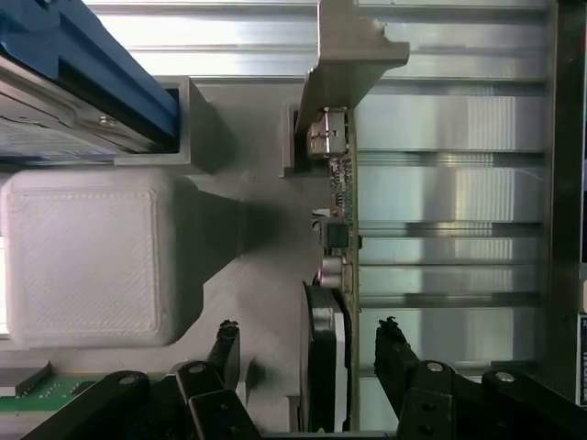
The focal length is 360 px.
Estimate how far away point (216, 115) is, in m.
0.194
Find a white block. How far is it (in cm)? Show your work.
Pixel: (103, 274)
Edge pixels: (101, 170), (103, 346)
Apparent span = √((103 − 101)² + (346 − 170)²) = 176 px
Physical span ≈ 2.7 cm
Depth = focal length × physical span ÷ apparent span = 360 × 2.7 ÷ 176 = 5.5 cm
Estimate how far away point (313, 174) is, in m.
0.193
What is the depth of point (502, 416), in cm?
8.7
